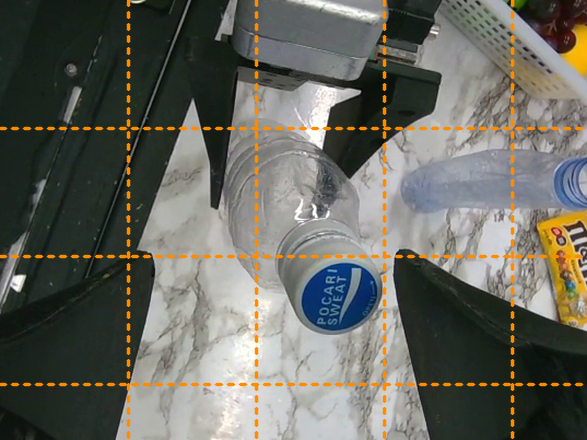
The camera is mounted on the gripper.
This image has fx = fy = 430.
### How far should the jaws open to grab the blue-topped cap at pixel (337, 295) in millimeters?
28

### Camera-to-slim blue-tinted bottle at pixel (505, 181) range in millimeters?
307

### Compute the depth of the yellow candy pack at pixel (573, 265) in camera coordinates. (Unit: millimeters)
461

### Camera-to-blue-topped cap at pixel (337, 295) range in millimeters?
134

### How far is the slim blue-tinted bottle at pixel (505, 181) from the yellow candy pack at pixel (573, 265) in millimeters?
232

